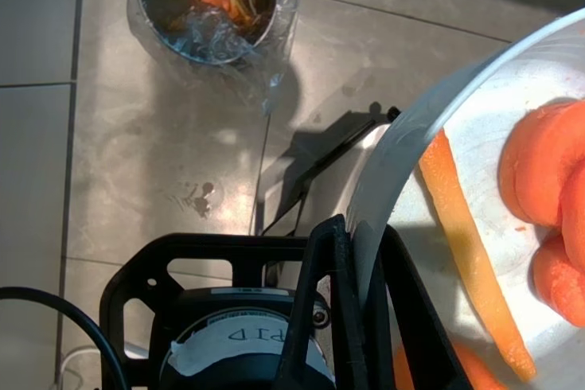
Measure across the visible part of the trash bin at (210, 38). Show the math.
Physical size ≈ 21.4 cm
Endpoints: (137, 38), (291, 38)
Size in pixels = 291 - 137 = 154 px
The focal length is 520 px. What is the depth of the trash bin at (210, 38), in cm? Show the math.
Depth = focal length · physical size / size in pixels = 520 · 21.4 / 154 = 72.3 cm
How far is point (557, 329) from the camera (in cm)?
22.0
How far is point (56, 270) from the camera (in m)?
0.945
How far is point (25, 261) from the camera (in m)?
0.791
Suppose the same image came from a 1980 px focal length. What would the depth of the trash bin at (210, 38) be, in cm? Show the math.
Depth = focal length · physical size / size in pixels = 1980 · 21.4 / 154 = 275.1 cm
